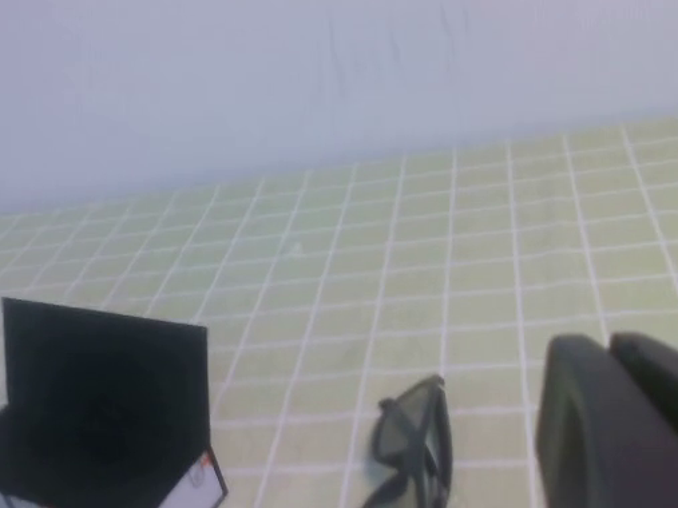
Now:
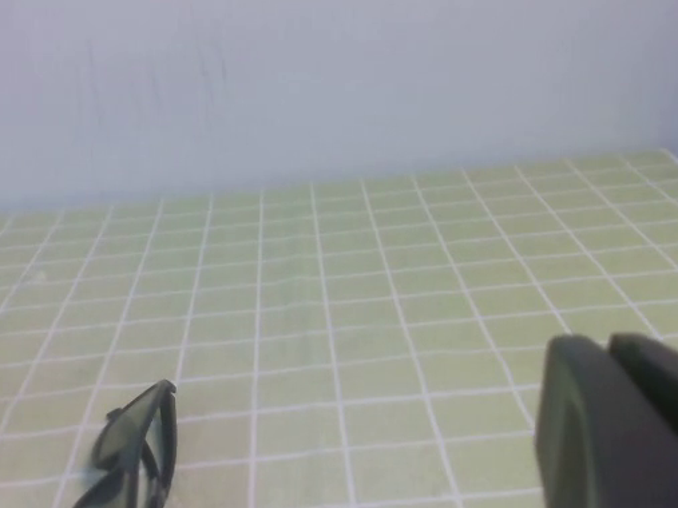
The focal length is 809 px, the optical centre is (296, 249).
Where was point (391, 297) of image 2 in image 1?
[668, 274]
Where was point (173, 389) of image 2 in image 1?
[441, 382]
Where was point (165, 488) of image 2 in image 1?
[446, 488]
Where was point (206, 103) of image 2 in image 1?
[449, 58]
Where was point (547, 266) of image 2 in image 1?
out of view
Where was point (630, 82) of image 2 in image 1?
out of view
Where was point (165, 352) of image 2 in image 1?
[426, 335]
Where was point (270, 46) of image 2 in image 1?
out of view
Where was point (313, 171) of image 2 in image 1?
[565, 120]
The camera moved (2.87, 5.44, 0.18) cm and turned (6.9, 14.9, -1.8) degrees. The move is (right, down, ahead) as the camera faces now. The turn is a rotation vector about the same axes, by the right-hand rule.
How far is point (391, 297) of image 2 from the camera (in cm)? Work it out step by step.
In image 1: (668, 274)
Lens distortion: small
With the camera's turn undone = (668, 274) rotated by (-6.9, -14.9, 1.8) degrees = (436, 375)
Parallax in y = 375 − 297 = 78 px
Pixels from centre = 375 − 249 = 126 px
Depth = (focal length × move down − pixels from centre × move ahead) ÷ parallax = (809 × 5.44 − 126 × 0.18) ÷ 78 = (4400.96 − 22.68) ÷ 78 = 4378.28 ÷ 78 = 56.1 cm
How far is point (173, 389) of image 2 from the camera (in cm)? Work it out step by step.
In image 1: (441, 382)
Lens distortion: small
With the camera's turn undone = (441, 382) rotated by (-6.9, -14.9, 1.8) degrees = (224, 484)
Parallax in y = 484 − 389 = 95 px
Pixels from centre = 484 − 249 = 235 px
Depth = (focal length × move down − pixels from centre × move ahead) ÷ parallax = (809 × 5.44 − 235 × 0.18) ÷ 95 = (4400.96 − 42.3) ÷ 95 = 4358.66 ÷ 95 = 45.9 cm
